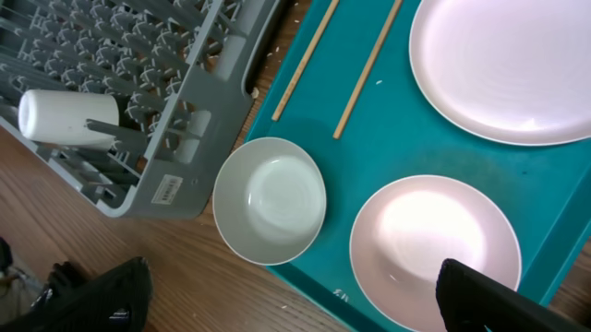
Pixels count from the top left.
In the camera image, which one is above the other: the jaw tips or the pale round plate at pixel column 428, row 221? The pale round plate at pixel column 428, row 221
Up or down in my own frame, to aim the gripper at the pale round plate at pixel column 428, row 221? Down
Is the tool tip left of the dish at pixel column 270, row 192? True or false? False
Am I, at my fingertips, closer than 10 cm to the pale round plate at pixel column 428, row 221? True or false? False
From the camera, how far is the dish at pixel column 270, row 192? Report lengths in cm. ~33.1 cm
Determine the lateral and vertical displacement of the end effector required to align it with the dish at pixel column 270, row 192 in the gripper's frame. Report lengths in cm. Left 2.7 cm and down 9.4 cm
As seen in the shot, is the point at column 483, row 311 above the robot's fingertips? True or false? False
